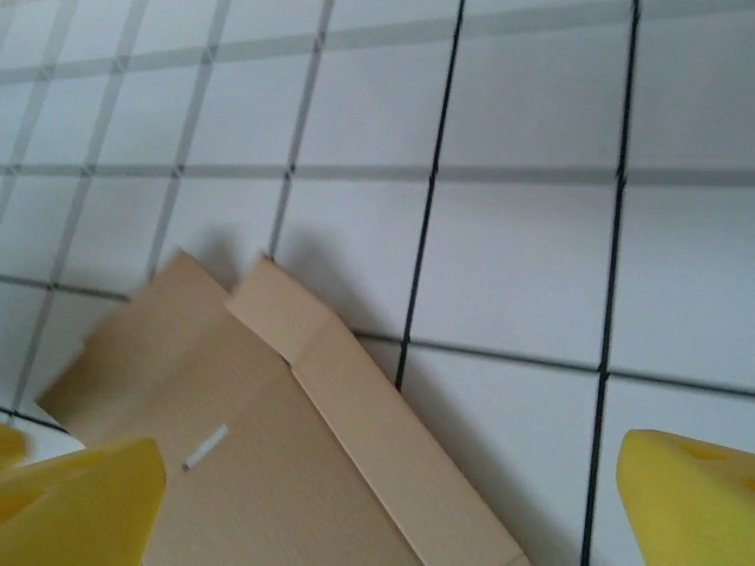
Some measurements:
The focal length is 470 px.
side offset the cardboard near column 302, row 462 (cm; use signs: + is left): +4.5
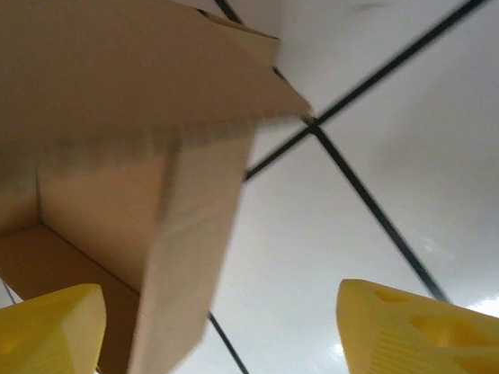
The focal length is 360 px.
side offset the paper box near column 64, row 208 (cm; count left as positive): +9.7
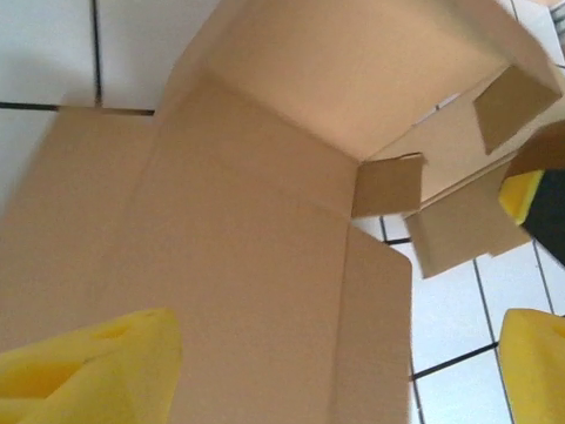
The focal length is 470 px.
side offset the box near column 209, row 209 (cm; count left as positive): +7.5
